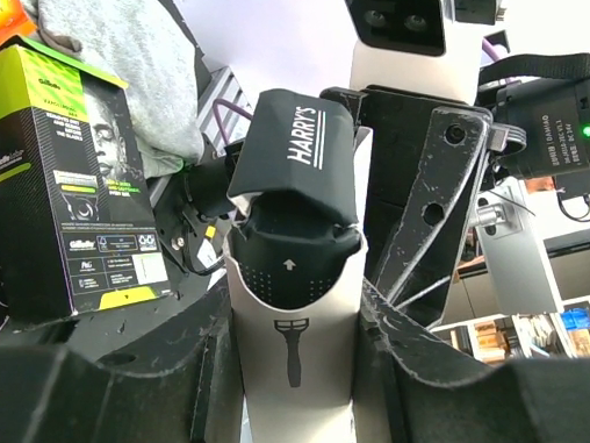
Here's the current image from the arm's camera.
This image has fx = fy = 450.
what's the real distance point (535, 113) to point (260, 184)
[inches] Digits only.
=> 8
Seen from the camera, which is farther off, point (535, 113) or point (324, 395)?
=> point (535, 113)
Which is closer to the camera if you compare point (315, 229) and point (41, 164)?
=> point (315, 229)
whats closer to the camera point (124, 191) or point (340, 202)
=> point (340, 202)
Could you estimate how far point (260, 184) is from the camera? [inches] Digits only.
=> 4
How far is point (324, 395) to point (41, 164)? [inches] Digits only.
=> 10
